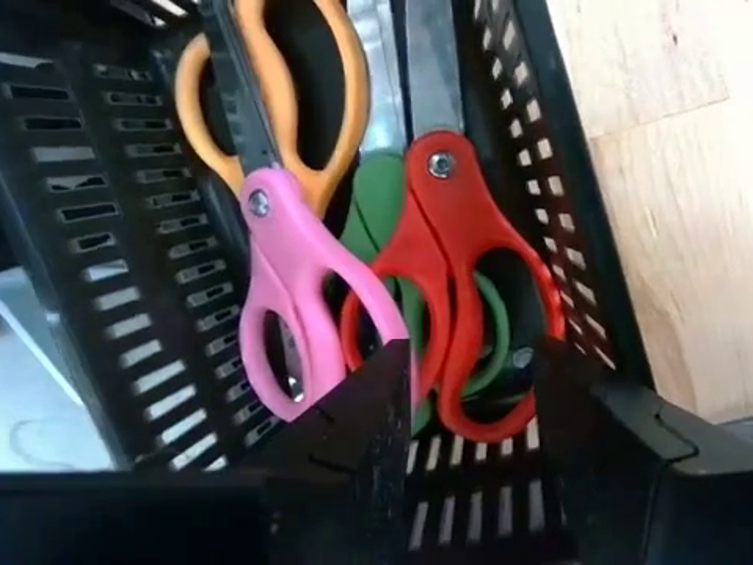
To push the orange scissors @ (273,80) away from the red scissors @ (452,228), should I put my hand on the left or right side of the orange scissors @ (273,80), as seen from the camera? right
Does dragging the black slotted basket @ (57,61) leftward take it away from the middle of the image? yes
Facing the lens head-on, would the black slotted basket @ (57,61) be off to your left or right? right
